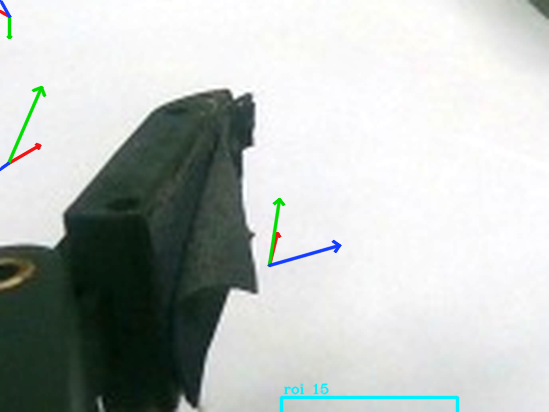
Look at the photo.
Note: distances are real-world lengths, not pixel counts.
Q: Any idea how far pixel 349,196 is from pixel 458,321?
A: I get 5 cm.
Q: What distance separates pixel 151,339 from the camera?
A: Pixel 151,339 sits about 8 cm away.
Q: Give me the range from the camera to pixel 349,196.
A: 19 cm or so.
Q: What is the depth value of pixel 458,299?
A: Somewhere near 17 cm.
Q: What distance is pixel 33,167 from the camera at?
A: I'd say 19 cm.
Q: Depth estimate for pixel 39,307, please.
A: Somewhere near 7 cm.
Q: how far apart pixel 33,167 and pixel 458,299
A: About 11 cm.
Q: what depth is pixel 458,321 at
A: 16 cm or so.
